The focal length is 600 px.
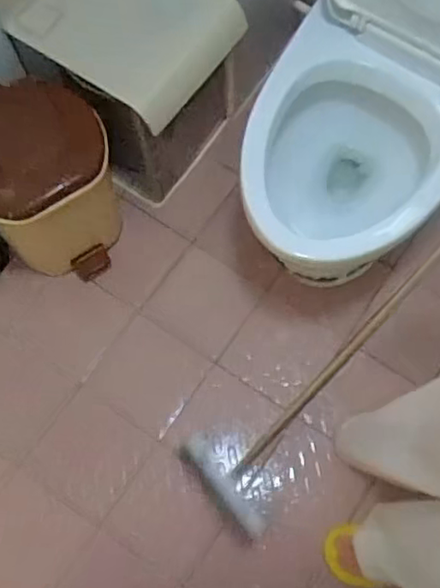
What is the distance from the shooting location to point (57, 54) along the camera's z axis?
106.8 centimetres

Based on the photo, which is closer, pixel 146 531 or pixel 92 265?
pixel 146 531

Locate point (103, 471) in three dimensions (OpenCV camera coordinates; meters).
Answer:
(-0.237, 0.361, 1.209)

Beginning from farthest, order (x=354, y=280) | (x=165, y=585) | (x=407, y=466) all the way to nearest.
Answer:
1. (x=354, y=280)
2. (x=165, y=585)
3. (x=407, y=466)

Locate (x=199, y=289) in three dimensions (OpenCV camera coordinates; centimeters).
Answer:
(-4.4, -0.9, 129.3)

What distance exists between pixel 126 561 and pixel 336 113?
0.925 metres

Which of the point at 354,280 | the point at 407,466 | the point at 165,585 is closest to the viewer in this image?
the point at 407,466

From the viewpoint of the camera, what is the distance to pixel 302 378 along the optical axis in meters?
1.236

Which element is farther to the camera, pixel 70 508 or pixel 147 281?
pixel 147 281

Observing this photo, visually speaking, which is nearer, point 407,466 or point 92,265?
point 407,466

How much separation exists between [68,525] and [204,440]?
1.014 ft

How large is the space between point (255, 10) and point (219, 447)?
92.7 cm

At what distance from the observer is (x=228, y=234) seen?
1317 millimetres

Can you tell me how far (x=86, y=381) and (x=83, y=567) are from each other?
365 millimetres

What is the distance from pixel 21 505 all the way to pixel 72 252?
508 millimetres

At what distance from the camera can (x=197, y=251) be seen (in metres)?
1.304

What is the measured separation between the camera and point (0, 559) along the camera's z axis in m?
1.082

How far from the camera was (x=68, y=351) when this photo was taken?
1291mm

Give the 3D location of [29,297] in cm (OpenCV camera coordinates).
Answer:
(-39.0, 0.8, 125.1)

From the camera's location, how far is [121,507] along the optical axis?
118.3 centimetres

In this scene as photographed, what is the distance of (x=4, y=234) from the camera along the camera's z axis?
118.8 centimetres

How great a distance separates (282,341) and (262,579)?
47.2 centimetres

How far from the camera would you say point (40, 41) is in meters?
1.060
